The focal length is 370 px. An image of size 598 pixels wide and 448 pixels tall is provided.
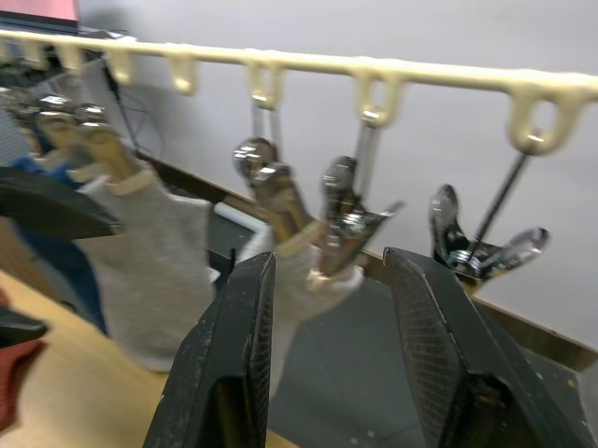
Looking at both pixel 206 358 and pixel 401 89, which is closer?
pixel 206 358

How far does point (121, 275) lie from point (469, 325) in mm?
239

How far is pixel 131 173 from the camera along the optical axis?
20.2 centimetres

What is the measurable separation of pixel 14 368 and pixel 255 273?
357 millimetres

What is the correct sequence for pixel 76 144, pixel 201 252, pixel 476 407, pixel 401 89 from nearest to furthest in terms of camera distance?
1. pixel 476 407
2. pixel 401 89
3. pixel 76 144
4. pixel 201 252

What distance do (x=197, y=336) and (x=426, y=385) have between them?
46mm

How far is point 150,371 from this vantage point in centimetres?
32.7

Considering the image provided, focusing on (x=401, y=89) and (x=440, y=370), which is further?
(x=401, y=89)

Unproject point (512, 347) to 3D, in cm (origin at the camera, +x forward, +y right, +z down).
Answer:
(6.4, 3.7, 2.3)

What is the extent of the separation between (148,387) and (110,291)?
11.3 centimetres

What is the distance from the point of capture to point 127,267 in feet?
0.800

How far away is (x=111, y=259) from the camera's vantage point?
0.772 ft

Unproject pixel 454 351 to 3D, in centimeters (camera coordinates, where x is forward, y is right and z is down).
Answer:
(6.3, 2.7, 2.3)

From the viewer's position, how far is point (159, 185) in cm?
22.0

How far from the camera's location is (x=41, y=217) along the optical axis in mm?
165

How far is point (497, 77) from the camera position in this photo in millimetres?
117

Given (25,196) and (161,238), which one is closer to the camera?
(25,196)

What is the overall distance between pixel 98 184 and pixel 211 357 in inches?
6.77

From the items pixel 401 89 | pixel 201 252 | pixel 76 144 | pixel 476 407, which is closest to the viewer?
pixel 476 407

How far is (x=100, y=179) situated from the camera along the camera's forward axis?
201 millimetres

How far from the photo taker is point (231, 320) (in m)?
0.069

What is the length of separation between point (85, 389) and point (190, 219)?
0.199m

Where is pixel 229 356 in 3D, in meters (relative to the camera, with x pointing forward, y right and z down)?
(0.062, -0.012, 0.023)
